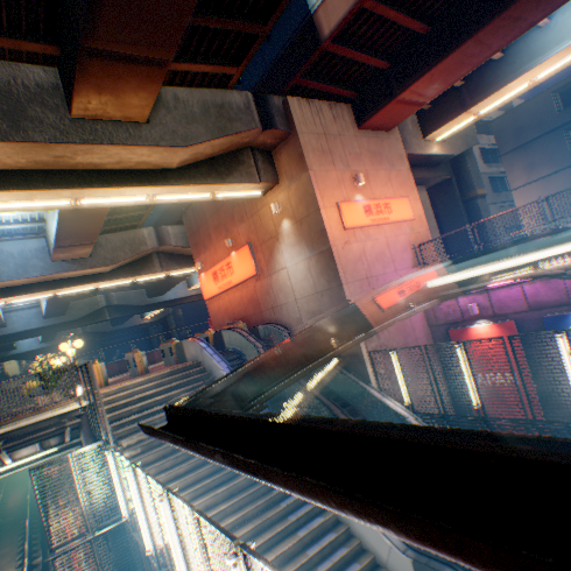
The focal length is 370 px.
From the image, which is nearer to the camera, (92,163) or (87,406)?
(92,163)

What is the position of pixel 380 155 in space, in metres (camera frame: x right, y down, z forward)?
(4.24, -5.78, 17.18)

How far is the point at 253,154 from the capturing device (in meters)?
15.4

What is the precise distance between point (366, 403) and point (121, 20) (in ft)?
42.4

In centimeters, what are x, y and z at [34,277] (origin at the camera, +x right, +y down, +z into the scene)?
(-1432, -39, 2094)

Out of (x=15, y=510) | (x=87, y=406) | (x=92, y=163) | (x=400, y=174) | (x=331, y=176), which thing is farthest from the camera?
(x=15, y=510)

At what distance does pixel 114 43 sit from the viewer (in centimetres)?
851

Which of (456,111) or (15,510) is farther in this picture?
(15,510)

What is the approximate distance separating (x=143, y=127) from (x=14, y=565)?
21831 millimetres

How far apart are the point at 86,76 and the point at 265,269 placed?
10509 millimetres

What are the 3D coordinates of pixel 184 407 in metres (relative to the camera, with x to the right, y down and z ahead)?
(-0.61, 0.74, 2.21)

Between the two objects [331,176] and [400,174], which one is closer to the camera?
[331,176]

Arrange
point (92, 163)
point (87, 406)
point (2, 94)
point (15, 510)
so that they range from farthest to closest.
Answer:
point (15, 510), point (87, 406), point (92, 163), point (2, 94)

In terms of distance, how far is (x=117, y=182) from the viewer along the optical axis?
39.5ft

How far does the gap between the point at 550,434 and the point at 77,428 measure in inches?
624

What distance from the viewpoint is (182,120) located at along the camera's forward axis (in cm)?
1225

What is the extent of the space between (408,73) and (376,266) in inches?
283

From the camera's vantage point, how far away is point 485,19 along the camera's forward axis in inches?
479

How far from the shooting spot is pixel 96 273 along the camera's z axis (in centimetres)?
2389

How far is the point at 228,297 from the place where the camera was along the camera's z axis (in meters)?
21.4

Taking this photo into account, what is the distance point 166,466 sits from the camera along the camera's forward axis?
33.8 ft

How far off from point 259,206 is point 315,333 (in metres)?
14.8

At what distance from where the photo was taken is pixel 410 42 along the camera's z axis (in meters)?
14.2
